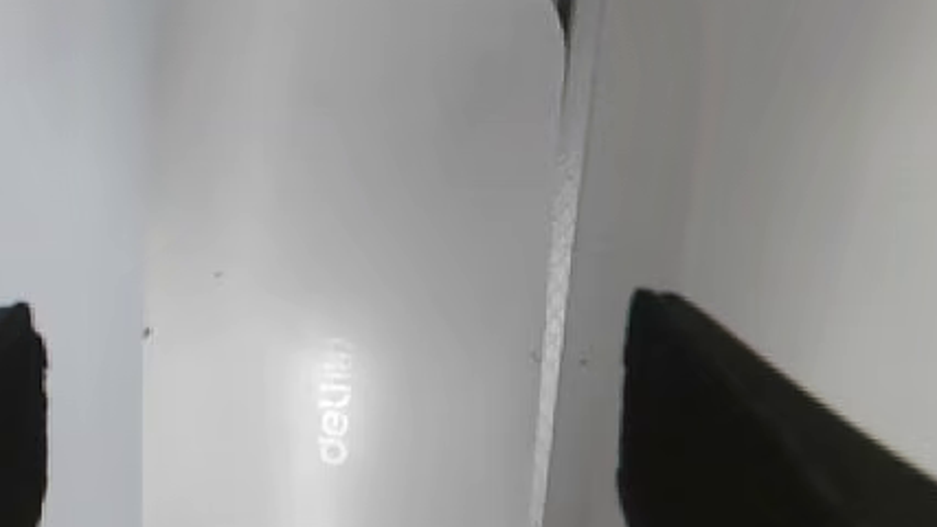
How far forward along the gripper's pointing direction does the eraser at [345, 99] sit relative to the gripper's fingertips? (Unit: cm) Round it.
about 6 cm
